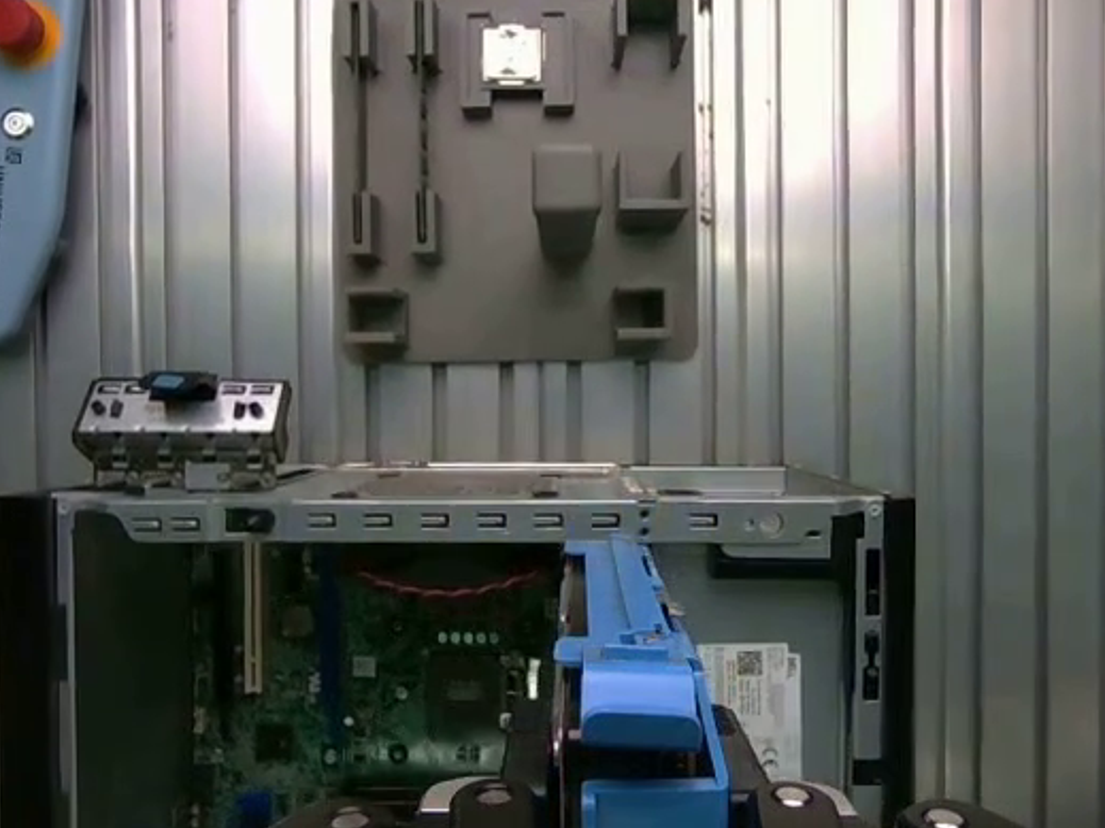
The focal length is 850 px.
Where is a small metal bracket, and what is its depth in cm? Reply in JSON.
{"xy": [184, 424], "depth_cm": 36.5}
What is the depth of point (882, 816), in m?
0.332
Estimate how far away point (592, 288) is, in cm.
49.2
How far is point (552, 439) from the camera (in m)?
0.499
